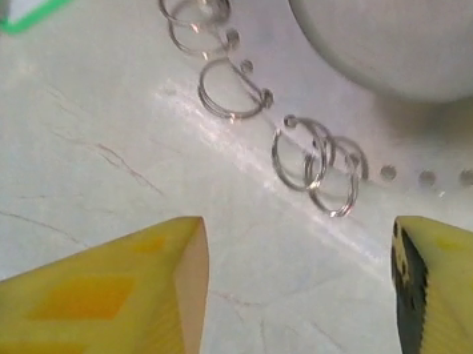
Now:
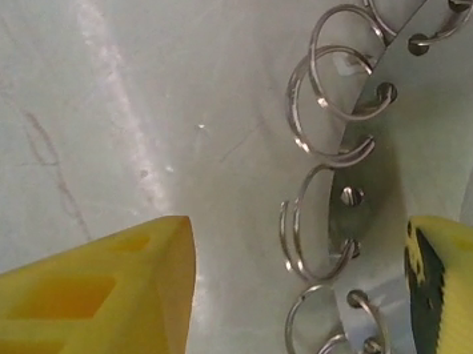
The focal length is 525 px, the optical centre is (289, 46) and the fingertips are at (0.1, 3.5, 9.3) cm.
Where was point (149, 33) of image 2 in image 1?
[121, 62]
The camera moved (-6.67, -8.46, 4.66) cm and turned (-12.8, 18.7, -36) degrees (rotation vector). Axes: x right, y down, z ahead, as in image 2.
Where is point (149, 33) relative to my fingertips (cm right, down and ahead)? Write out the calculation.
Match in image 1: (121, 62)
Lens distortion: small
Corrected for the turn = (121, 62) rotated by (12.8, -18.7, 36) degrees = (-29, -245)
Parallax in y = -245 - 33 = -278 px
Pixels from centre = -245 - 46 = -291 px
Depth = (focal length * move down - pixels from centre * move ahead) / parallax = (525 * (-8.46) - (-291) * 4.66) / (-278) = (-4441.5 - (-1356.06)) / (-278) = -3085.44 / (-278) = 11.1 cm
Right of the camera = (x - centre x) * depth / focal length = (149 - 289) * 11.1 / 525 = -3.0 cm
Down from the camera = (y - centre y) * depth / focal length = (33 - 46) * 11.1 / 525 = -0.3 cm
From the fingertips = (right, down, depth) - fingertips = (-3.0, -0.3, 11.1) - (0.1, 3.5, 9.3) = (-3.1, -3.8, 1.8) cm
Is that point where the fingertips would close? no
